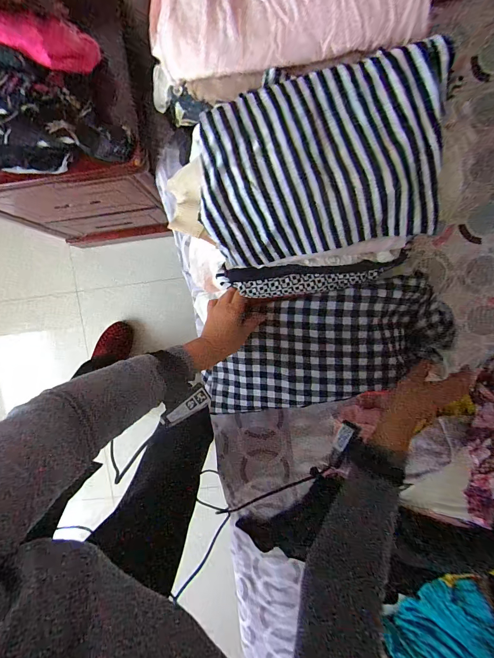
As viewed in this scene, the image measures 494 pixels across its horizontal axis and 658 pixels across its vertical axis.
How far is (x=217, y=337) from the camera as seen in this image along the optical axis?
1.558ft

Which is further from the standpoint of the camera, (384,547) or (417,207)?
(384,547)

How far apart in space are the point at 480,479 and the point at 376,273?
0.42m

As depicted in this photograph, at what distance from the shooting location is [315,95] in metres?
0.34

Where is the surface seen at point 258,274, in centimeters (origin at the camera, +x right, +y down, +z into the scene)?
(1.7, -8.0, 44.8)

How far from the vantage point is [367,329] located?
18.60 inches

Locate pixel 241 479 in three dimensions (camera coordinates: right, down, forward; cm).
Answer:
(-1.2, 31.4, 63.6)

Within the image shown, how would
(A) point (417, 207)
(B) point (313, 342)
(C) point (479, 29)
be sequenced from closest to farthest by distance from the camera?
(A) point (417, 207)
(B) point (313, 342)
(C) point (479, 29)

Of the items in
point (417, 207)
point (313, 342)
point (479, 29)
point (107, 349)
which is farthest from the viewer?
point (107, 349)

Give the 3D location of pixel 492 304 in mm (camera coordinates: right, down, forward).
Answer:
(424, -42, 525)

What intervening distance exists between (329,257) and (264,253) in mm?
94

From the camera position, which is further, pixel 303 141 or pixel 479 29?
pixel 479 29

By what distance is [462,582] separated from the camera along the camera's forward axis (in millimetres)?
593

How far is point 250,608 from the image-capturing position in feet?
2.21

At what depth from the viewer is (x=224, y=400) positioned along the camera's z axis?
561mm

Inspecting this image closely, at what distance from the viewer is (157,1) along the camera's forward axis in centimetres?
36.0

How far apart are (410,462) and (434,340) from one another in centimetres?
24.2

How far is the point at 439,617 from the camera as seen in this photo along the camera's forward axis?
1.983 ft

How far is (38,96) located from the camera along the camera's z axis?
0.43m

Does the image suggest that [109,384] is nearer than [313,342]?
Yes

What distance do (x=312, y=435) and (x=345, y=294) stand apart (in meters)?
0.31

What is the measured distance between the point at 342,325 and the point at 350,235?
15.5 cm

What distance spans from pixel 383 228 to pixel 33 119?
1.701 feet
